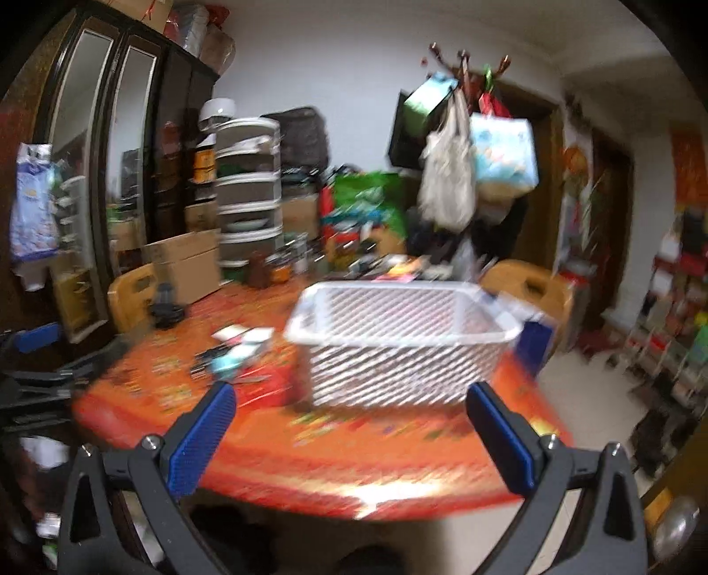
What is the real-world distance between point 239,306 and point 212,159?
1194 mm

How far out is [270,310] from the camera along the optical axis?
0.712 m

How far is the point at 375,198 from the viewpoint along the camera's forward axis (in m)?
1.356

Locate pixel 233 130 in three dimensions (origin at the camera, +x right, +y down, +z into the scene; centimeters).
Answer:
(-42.8, -63.3, 78.1)

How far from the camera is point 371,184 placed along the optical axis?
134.7 cm

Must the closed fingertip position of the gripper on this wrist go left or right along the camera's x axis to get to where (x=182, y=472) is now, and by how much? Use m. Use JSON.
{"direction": "left", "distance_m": 0.054}

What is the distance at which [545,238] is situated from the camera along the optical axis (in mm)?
2084

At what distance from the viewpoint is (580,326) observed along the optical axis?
5.858ft

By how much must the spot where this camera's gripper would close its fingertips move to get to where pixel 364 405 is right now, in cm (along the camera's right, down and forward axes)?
(2.0, 11.6, 25.8)

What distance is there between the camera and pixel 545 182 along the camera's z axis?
1960mm

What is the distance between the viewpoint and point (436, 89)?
92.4 centimetres

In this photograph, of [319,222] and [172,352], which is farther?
[319,222]

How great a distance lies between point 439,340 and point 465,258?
3.061 feet

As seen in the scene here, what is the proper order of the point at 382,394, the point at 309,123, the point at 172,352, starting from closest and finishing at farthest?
the point at 382,394
the point at 172,352
the point at 309,123

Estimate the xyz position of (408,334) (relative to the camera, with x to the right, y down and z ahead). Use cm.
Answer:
(12.0, 6.3, 55.1)

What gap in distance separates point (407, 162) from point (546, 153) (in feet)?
6.532

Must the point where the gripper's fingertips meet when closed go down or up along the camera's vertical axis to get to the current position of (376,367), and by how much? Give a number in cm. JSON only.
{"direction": "down", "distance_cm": 4.7}

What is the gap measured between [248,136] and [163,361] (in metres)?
0.801

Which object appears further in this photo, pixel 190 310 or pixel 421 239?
pixel 421 239

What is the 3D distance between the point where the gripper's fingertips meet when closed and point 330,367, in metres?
0.229

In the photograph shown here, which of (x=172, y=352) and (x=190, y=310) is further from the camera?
(x=190, y=310)

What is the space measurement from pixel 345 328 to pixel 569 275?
2.409 m

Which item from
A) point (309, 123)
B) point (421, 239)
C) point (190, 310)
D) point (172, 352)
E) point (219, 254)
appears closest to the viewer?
point (172, 352)

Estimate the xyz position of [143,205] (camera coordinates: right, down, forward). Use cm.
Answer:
(-100.8, -48.2, 97.8)

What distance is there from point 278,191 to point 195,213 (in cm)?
73.8

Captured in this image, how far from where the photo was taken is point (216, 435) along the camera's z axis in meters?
0.090

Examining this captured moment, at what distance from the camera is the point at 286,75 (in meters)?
1.376
